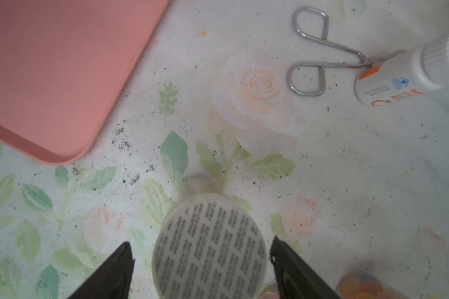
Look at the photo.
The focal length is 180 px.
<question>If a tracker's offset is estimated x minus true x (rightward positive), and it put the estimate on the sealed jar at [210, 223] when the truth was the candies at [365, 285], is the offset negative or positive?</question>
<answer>negative</answer>
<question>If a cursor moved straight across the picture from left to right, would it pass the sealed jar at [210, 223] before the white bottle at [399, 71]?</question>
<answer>yes</answer>
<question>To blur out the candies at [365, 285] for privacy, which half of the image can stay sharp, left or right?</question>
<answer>left</answer>
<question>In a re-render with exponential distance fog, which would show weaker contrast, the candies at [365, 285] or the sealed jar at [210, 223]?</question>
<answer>the candies</answer>
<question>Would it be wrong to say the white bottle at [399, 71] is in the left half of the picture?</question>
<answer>yes</answer>
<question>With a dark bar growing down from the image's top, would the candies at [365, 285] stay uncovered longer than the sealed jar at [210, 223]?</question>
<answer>yes</answer>
